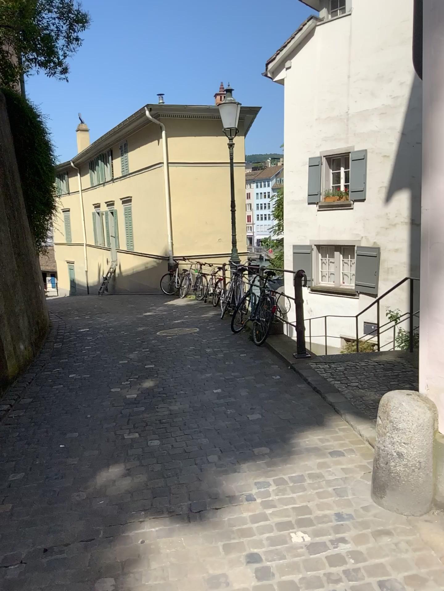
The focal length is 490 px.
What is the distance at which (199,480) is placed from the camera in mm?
2832

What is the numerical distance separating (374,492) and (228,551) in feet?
2.66

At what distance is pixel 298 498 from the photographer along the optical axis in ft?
8.37

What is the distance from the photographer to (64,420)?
4051 mm

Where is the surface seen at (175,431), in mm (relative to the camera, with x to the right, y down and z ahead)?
(-344, 1008, 3605)

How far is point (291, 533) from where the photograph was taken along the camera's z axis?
227cm

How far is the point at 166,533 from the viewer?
7.70ft

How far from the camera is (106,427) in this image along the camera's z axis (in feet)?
12.5

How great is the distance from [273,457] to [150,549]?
1044mm

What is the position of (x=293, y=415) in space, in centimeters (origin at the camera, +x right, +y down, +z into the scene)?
(53, 92, 373)

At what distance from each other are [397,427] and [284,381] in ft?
7.73

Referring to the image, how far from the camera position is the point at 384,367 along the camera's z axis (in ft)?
14.9

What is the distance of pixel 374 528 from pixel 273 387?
2.24 m

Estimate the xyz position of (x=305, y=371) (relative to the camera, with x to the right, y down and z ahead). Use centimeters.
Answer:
(81, 77, 484)

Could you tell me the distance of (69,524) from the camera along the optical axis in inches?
98.4

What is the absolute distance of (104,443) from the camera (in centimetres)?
349
